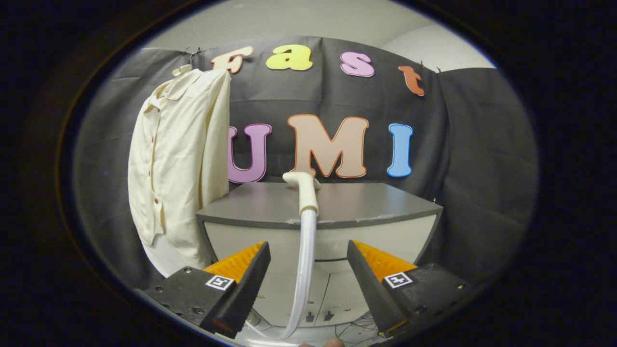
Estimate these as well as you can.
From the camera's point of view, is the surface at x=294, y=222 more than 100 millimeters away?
yes
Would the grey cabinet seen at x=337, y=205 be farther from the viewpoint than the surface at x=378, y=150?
no
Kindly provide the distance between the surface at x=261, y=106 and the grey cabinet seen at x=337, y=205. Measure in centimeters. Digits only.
56.4
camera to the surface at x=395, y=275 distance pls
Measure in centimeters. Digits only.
7.0
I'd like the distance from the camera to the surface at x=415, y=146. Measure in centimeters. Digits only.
68.3
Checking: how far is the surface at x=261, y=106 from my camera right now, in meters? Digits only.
0.582
